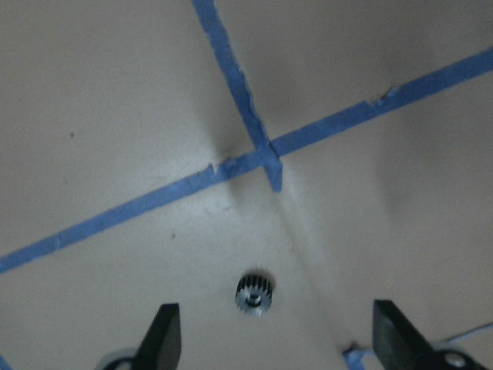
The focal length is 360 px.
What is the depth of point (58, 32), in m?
0.171
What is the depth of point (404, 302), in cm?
21.3
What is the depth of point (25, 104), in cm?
18.5
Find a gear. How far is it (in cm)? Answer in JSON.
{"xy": [254, 290], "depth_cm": 20.8}
